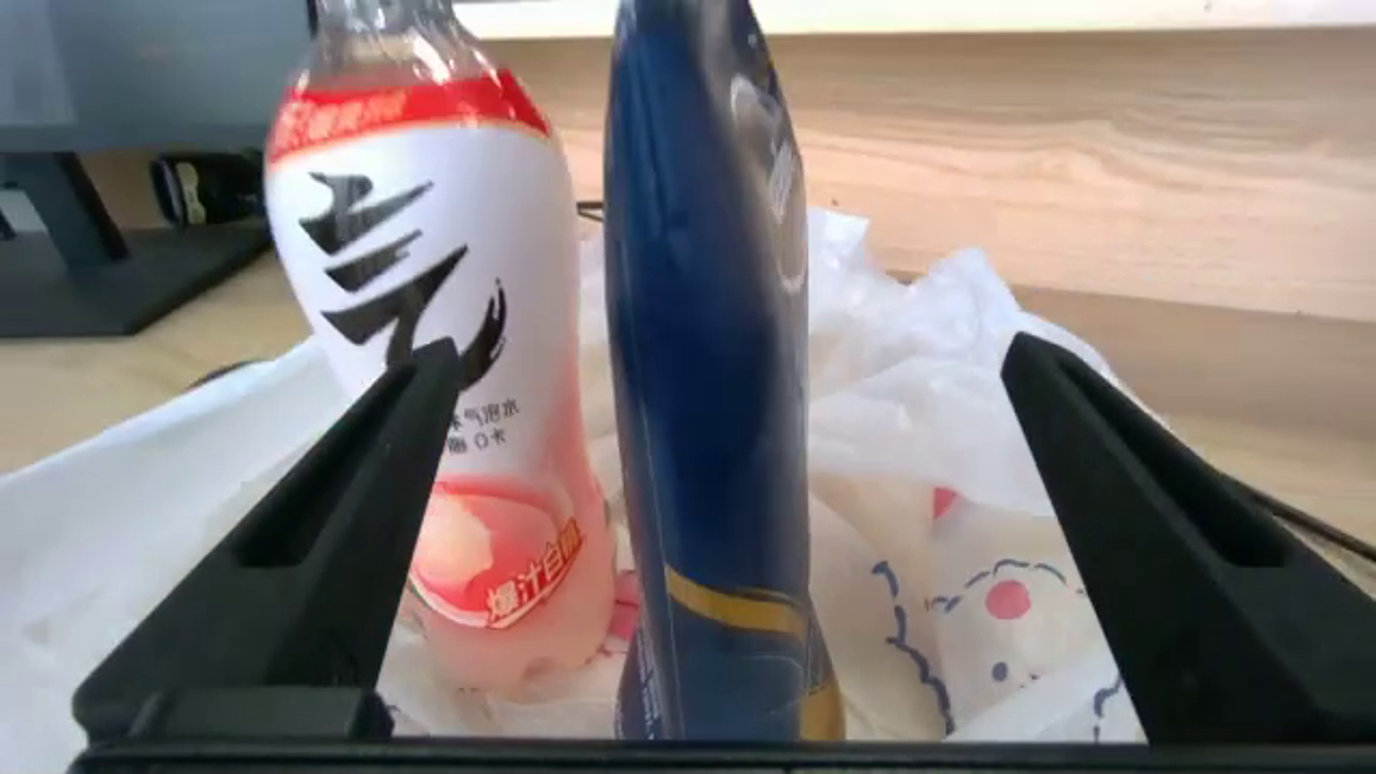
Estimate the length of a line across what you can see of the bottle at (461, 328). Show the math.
Real size ~ 4.6 cm
Opposite edges: (336, 369), (576, 292)
Apparent size = sqrt((576 - 336)**2 + (369 - 292)**2) = 252 px
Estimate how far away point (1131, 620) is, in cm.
8.8
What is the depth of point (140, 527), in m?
0.185
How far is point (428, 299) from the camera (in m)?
0.117
